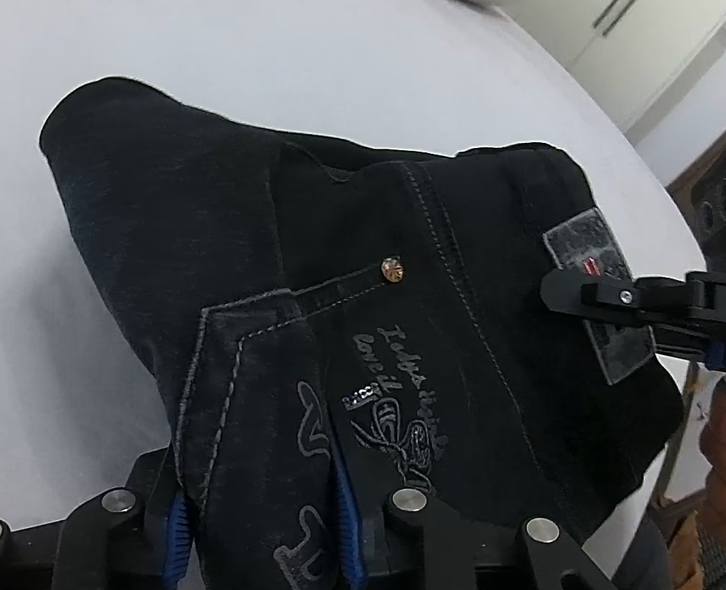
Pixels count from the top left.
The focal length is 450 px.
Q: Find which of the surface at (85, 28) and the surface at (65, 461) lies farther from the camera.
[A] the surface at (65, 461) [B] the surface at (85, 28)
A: B
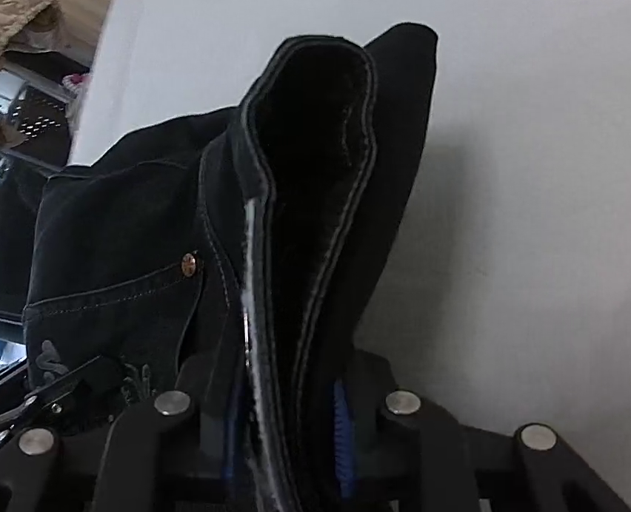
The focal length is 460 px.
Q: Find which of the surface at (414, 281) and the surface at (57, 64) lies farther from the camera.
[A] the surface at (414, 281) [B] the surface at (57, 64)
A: B
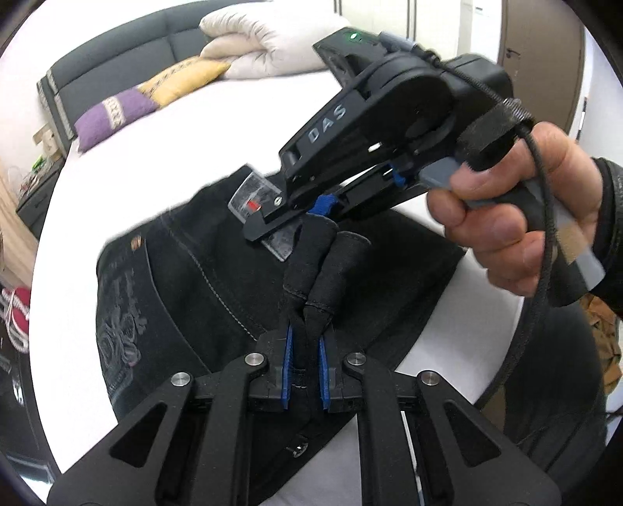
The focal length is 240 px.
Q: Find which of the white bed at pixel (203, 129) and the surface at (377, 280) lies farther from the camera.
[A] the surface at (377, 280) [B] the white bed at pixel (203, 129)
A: B
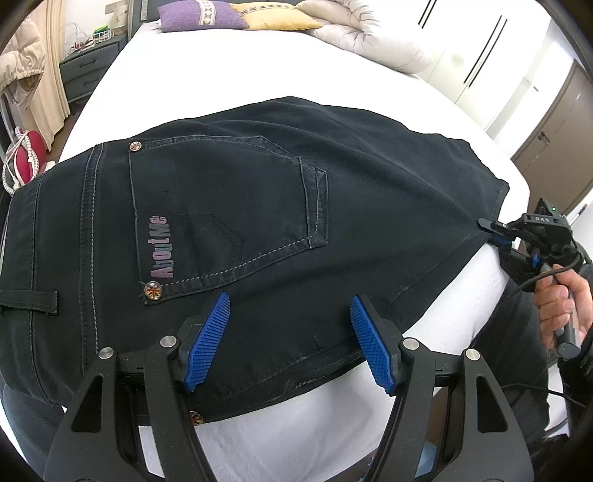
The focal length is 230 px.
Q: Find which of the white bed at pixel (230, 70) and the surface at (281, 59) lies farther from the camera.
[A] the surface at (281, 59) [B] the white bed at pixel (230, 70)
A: A
